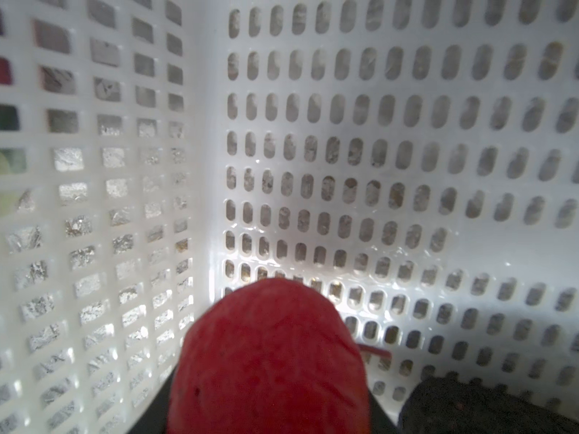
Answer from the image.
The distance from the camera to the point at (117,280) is 9 centimeters.
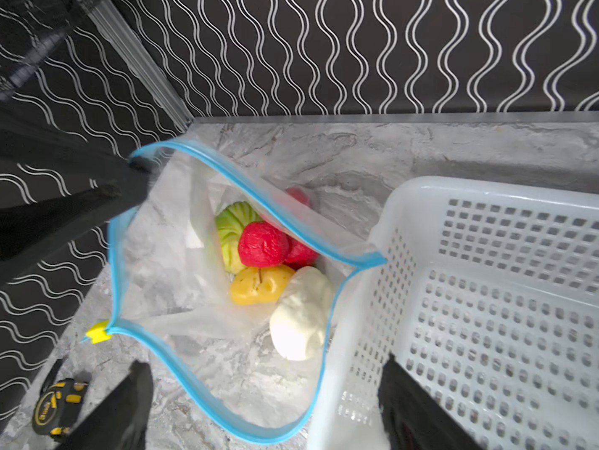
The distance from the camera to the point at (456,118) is 46 centimeters.
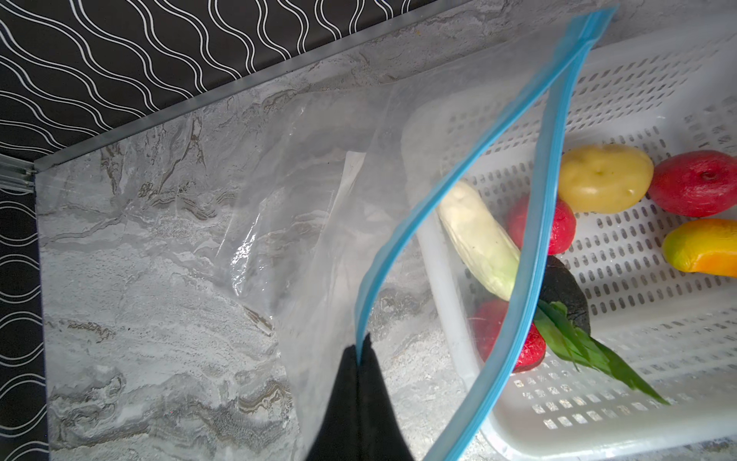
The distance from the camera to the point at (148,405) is 31 centimeters.
